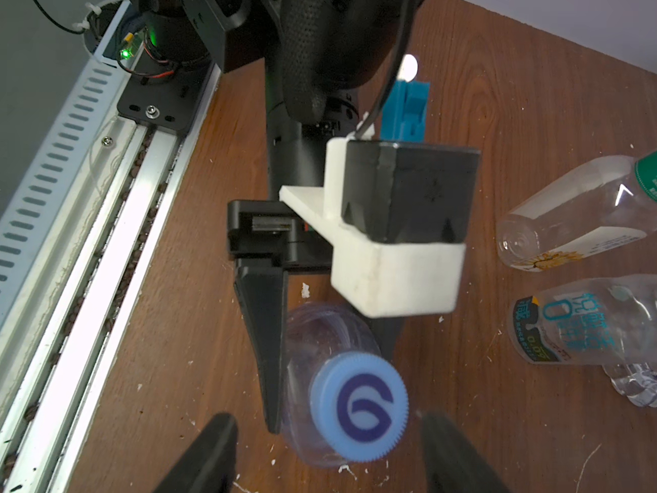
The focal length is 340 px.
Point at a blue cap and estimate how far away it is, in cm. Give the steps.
Position in the image: (357, 393)
Endpoints: (322, 367), (397, 442)
Size in the image = √((397 - 322)² + (442 - 367)²) = 106 px
Real size ≈ 3.5 cm
Depth = focal length · real size / size in the image = 340 · 3.5 / 106 = 11.2 cm
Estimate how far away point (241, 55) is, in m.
0.198
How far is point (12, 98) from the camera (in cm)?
33.3
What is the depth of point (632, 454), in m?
0.360
